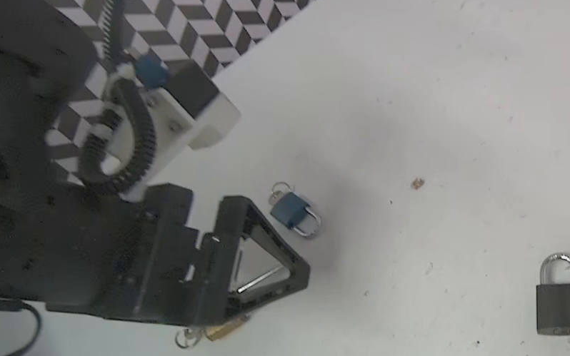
Relative to the camera, the spot at (504, 335) sits at a depth of 28cm.
Comparing how far the spot at (422, 39) and the spot at (138, 122) are from the camera, the nearer is the spot at (138, 122).
Of the spot at (353, 237) and the spot at (423, 9), the shallower in depth is the spot at (353, 237).
